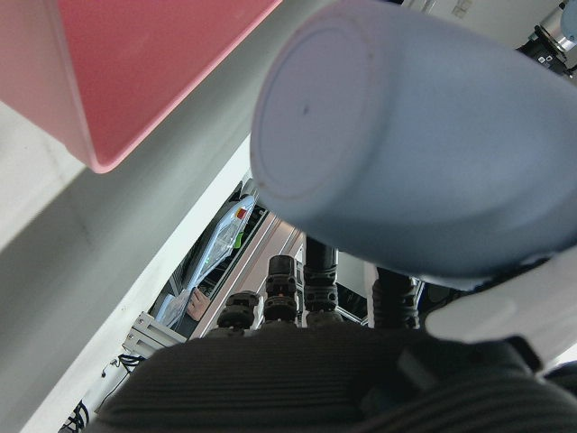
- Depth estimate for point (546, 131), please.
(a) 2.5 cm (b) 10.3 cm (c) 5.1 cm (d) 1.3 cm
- (b)
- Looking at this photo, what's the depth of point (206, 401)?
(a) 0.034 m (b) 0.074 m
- (b)
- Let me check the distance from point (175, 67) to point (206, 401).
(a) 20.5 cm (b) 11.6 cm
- (a)
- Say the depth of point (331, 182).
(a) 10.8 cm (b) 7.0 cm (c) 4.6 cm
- (a)
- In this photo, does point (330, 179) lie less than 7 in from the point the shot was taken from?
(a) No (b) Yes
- (b)
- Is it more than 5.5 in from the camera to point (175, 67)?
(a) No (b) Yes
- (b)
